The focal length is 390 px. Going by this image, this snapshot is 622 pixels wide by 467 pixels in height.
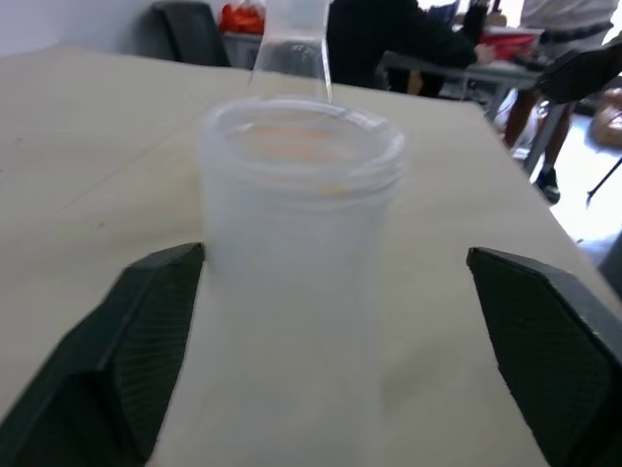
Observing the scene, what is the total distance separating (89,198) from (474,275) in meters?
0.277

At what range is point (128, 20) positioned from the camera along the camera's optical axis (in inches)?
32.99

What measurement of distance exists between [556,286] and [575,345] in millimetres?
11

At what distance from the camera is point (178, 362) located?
8.0 cm

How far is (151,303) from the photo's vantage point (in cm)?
6.7

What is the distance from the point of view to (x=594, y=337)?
5.9 centimetres

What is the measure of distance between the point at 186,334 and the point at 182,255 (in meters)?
0.018

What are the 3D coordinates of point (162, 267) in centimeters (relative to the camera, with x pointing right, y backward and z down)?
(-2.8, -7.3, 0.6)

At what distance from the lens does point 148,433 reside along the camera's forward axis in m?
0.067

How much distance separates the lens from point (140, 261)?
0.251 ft

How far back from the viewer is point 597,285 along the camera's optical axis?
0.257 m

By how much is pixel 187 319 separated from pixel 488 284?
0.231 feet

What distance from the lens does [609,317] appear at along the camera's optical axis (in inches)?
2.45

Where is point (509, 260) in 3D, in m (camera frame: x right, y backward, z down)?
(0.043, -0.085, 0.006)

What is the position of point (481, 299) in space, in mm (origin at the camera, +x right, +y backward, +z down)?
(42, -96, 16)

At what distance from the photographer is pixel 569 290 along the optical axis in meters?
0.068

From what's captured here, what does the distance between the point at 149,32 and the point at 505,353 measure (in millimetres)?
1020
